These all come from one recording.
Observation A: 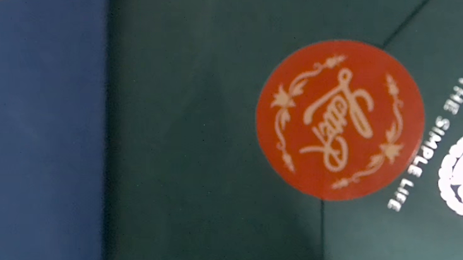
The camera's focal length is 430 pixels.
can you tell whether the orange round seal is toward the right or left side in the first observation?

right

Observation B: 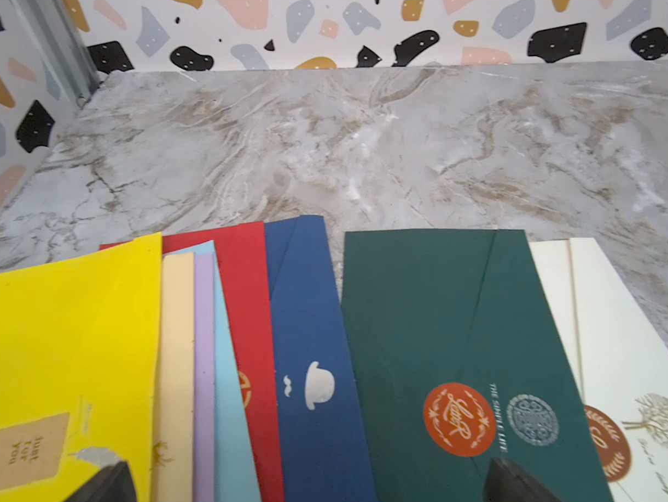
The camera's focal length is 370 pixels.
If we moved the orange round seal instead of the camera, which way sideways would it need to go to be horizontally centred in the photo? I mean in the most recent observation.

left

